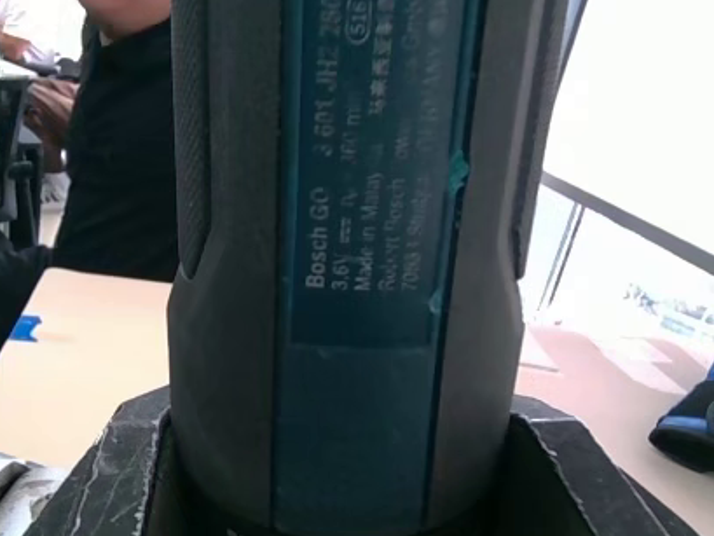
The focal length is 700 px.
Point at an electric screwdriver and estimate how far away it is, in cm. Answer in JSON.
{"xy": [369, 56], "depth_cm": 5.7}
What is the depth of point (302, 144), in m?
0.059
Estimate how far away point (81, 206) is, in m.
0.925
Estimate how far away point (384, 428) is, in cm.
6.5
